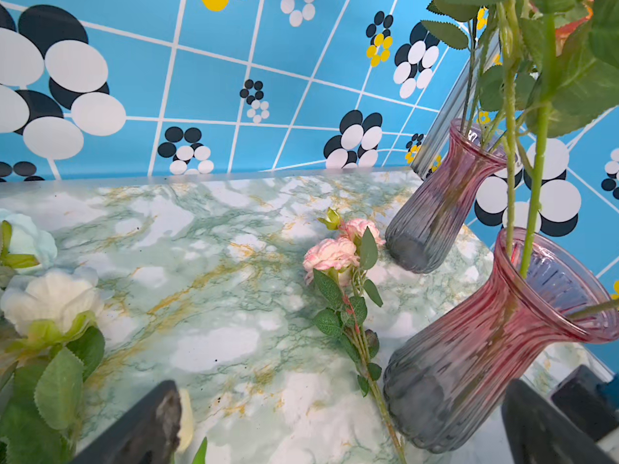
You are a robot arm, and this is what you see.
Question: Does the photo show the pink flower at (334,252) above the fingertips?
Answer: yes

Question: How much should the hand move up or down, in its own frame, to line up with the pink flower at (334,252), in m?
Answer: down by 0.144

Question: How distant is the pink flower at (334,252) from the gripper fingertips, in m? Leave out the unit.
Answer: 0.323

